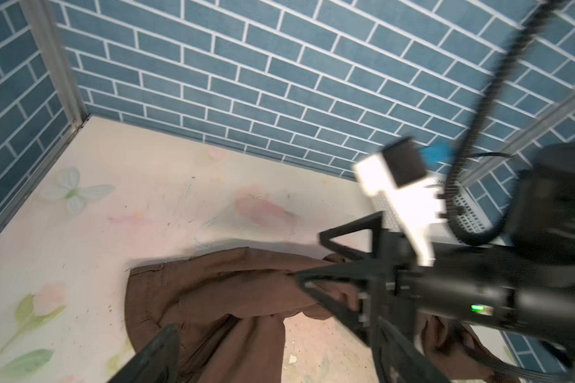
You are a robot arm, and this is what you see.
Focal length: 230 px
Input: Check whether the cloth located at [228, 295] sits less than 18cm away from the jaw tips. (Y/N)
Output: N.
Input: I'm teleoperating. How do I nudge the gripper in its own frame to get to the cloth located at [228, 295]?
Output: Left by 7.4cm; down by 21.4cm; forward by 20.7cm.
